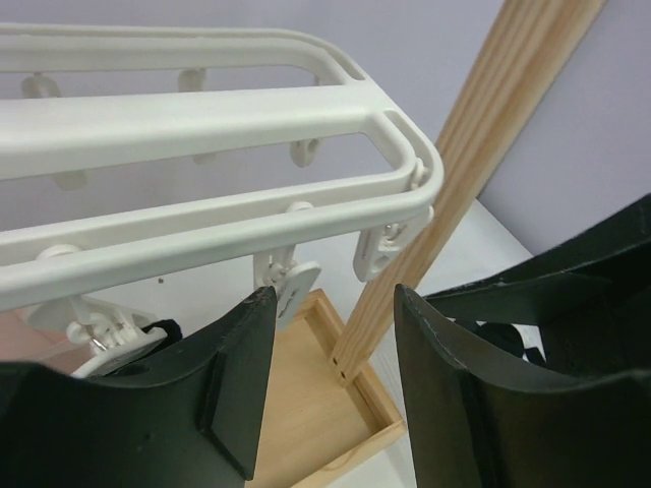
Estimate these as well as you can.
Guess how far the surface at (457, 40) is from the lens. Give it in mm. It's 596 millimeters away.
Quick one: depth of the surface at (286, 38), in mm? Maybe 193 millimeters.
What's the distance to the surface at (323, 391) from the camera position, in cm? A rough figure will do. The depth is 56 centimeters.
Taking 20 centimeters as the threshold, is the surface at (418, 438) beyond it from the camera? No
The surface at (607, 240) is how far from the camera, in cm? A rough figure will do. 17 centimeters or so.
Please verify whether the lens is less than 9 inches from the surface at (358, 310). No
